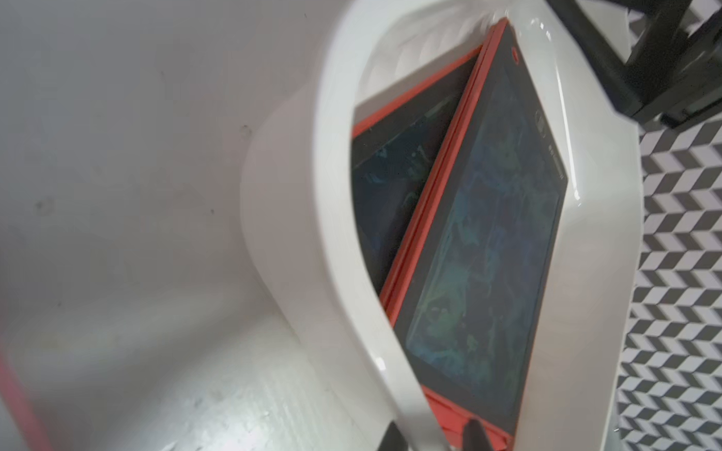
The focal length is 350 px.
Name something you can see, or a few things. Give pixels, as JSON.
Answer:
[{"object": "storage box", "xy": [337, 176]}]

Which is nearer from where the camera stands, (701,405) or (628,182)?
(628,182)

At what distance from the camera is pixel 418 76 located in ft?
0.55

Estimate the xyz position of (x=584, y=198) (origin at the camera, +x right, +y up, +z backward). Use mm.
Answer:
(215, 24, -308)

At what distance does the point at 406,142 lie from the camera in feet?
0.50

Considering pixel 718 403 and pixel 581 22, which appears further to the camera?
pixel 718 403

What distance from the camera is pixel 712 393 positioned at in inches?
16.61

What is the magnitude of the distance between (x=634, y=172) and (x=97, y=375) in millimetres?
367

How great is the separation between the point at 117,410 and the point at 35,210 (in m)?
0.05

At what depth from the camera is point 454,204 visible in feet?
0.52

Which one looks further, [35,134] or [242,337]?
[242,337]

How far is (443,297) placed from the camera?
0.490 feet

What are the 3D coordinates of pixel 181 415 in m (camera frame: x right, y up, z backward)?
(-0.054, -0.055, -0.113)

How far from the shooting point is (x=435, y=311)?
0.14m

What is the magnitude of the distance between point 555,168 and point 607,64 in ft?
0.30

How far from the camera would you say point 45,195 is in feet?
0.33

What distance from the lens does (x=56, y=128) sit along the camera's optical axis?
0.333ft

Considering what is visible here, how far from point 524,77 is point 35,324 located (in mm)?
249
